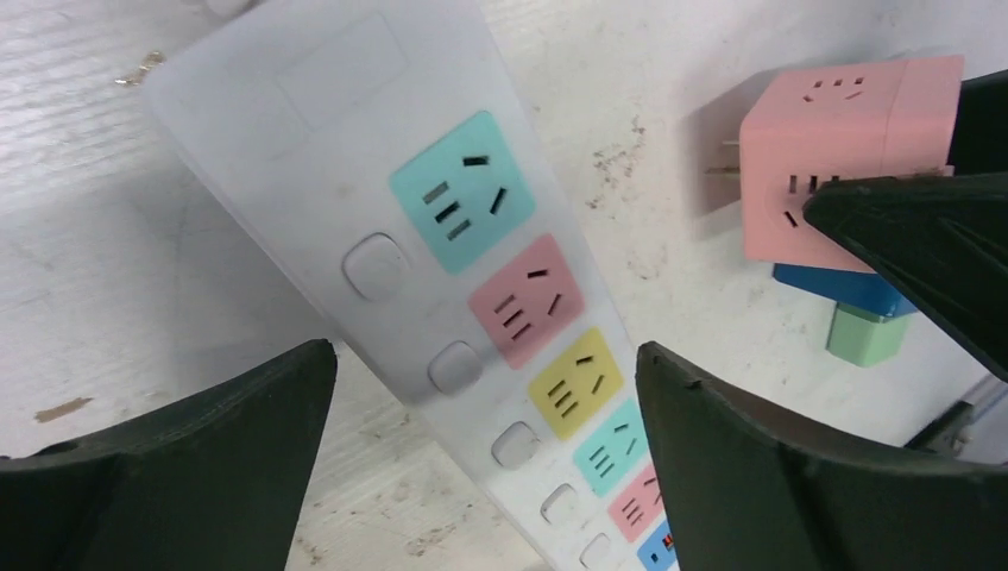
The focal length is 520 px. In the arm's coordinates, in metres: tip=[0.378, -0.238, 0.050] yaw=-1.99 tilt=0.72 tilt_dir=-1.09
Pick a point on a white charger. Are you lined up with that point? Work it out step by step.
White charger: at (338, 110)
Where the gripper would land if lowered vertically: (472, 340)
Gap right in the picture ≈ -0.034 m
Gap up in the picture ≈ 0.066 m
Picture right, in the arm's axes = (cos(yaw), sin(yaw)) = (cos(-1.99), sin(-1.99)) = (-0.407, -0.913)
Picture up, in the arm's axes = (-sin(yaw), cos(yaw)) = (0.913, -0.407)
Move = gap right × picture right + gap up × picture up = -0.034 × (-0.407, -0.913) + 0.066 × (0.913, -0.407) = (0.074, 0.004) m
Goal = tip + move = (0.378, -0.238) + (0.074, 0.004) = (0.452, -0.234) m
Length of the move = √(0.074² + 0.004²) = 0.074 m
Lined up (within 0.02 m)? 0.074 ≥ 0.02, so no
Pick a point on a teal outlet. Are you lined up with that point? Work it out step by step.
Teal outlet: at (460, 189)
Where the gripper would land if lowered vertically: (472, 340)
Gap right in the picture ≈ -0.003 m
Gap up in the picture ≈ 0.046 m
Picture right, in the arm's axes = (cos(yaw), sin(yaw)) = (cos(-1.99), sin(-1.99)) = (-0.407, -0.913)
Picture up, in the arm's axes = (-sin(yaw), cos(yaw)) = (0.913, -0.407)
Move = gap right × picture right + gap up × picture up = -0.003 × (-0.407, -0.913) + 0.046 × (0.913, -0.407) = (0.043, -0.016) m
Goal = tip + move = (0.378, -0.238) + (0.043, -0.016) = (0.421, -0.254) m
Length of the move = √(0.043² + (-0.016)²) = 0.046 m
Lined up (within 0.02 m)? 0.046 ≥ 0.02, so no
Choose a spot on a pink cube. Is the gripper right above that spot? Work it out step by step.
Pink cube: at (845, 121)
Where the gripper would land if lowered vertically: (472, 340)
Gap right in the picture ≈ 0.123 m
Gap up in the picture ≈ 0.063 m
Picture right, in the arm's axes = (cos(yaw), sin(yaw)) = (cos(-1.99), sin(-1.99)) = (-0.407, -0.913)
Picture up, in the arm's axes = (-sin(yaw), cos(yaw)) = (0.913, -0.407)
Move = gap right × picture right + gap up × picture up = 0.123 × (-0.407, -0.913) + 0.063 × (0.913, -0.407) = (0.007, -0.138) m
Goal = tip + move = (0.378, -0.238) + (0.007, -0.138) = (0.385, -0.376) m
Length of the move = √(0.007² + (-0.138)²) = 0.138 m
Lined up (within 0.02 m)? 0.138 ≥ 0.02, so no
